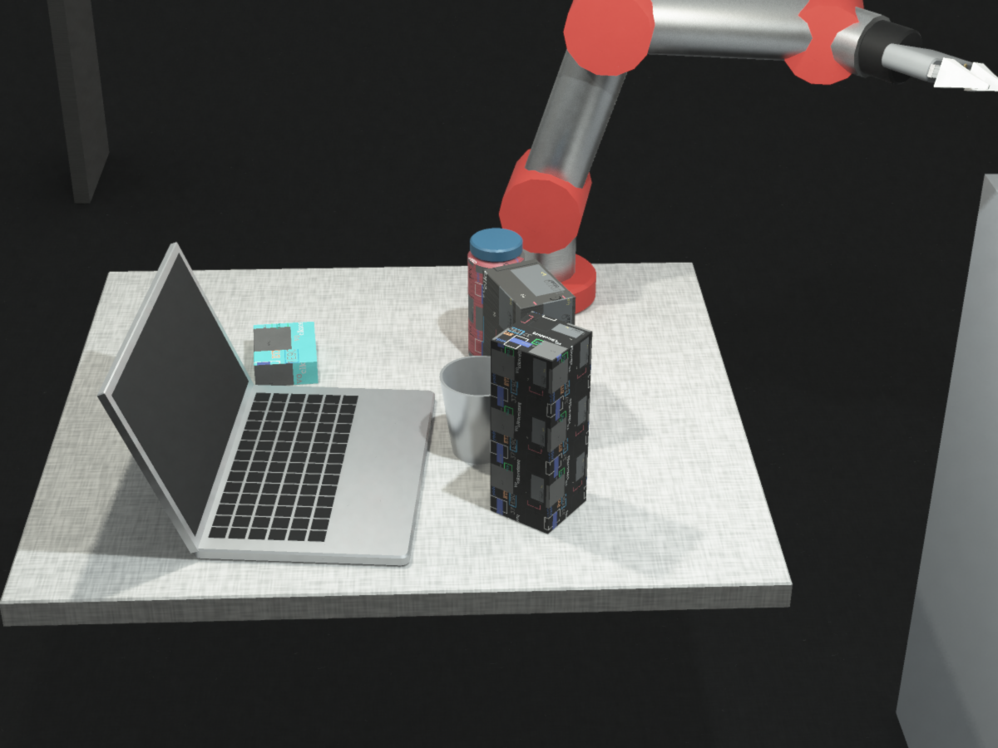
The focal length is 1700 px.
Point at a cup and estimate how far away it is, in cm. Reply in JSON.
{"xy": [468, 406], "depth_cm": 170.2}
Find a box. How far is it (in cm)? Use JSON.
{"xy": [285, 354], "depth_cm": 187.9}
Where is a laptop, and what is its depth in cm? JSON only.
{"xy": [262, 443], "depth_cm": 175.5}
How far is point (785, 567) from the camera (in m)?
1.60
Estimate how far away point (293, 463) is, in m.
1.72
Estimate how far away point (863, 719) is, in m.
2.55
